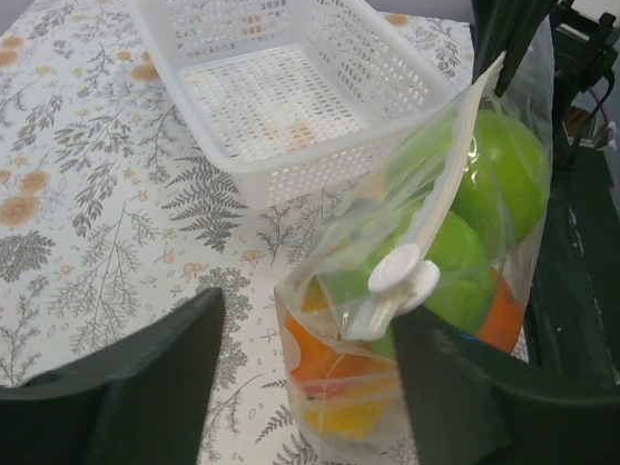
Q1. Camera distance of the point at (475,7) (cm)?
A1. 19.7cm

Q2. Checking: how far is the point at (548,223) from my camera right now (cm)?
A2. 48.5cm

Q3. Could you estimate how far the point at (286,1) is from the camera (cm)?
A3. 62.7cm

